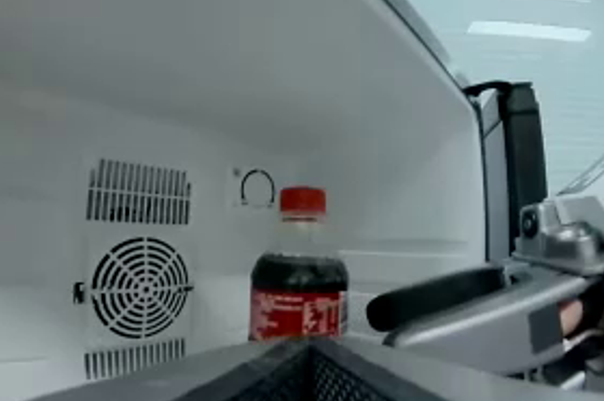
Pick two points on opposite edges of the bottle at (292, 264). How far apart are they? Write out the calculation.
Real size ≈ 5.2 cm
Edge pixels: (255, 264), (341, 264)
Size in the image = 341 − 255 = 86 px
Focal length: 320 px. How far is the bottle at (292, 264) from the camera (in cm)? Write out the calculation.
Depth = focal length × real size / size in the image = 320 × 5.2 / 86 = 19.3 cm
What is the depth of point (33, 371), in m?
0.170
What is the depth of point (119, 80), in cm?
18.7
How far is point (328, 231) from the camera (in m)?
0.332
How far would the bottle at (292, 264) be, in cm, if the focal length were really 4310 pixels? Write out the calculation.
Depth = focal length × real size / size in the image = 4310 × 5.2 / 86 = 260.6 cm
